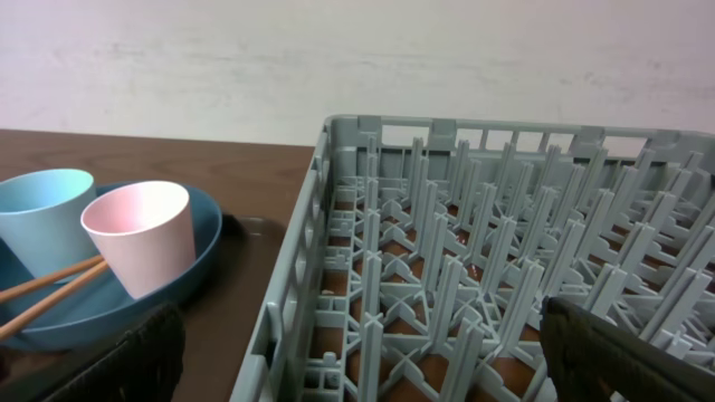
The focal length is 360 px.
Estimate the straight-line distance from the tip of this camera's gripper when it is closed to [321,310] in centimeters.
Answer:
21.3

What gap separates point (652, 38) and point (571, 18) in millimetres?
117

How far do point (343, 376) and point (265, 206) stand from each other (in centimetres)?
25.7

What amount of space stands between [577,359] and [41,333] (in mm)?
301

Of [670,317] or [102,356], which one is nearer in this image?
[102,356]

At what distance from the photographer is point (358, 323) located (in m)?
0.291

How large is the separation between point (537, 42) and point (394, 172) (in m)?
0.281

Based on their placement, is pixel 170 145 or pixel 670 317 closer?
pixel 670 317

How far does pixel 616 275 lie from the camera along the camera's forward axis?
0.819ft

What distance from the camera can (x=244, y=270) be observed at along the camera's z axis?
1.154ft

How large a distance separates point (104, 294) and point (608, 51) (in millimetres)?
670

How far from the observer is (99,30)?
1.784 feet

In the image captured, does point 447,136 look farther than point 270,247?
Yes

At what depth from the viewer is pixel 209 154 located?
1.887 feet

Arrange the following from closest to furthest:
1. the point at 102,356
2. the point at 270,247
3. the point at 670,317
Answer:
the point at 102,356
the point at 670,317
the point at 270,247

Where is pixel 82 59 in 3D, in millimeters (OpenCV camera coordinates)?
(-431, -221, 568)

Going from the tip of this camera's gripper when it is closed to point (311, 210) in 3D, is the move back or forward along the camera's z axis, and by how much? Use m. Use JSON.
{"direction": "forward", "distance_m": 0.191}

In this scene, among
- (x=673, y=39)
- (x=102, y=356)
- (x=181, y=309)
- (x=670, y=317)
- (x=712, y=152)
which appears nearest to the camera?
(x=102, y=356)

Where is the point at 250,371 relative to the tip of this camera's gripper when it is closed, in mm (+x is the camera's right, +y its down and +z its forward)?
(-45, 40, 62)

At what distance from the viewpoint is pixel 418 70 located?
1.760 feet

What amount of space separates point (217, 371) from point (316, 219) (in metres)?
0.137

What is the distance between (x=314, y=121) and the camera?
23.19 inches

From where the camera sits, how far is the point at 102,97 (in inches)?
23.53

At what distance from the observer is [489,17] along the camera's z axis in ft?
1.620

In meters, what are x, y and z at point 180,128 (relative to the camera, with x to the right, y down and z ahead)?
(-0.297, -0.121, 0.616)

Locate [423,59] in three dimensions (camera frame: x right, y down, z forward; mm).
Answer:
(102, -204, 528)

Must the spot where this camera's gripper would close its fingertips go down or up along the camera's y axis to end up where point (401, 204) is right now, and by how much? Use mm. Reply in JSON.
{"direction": "up", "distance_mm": 28}
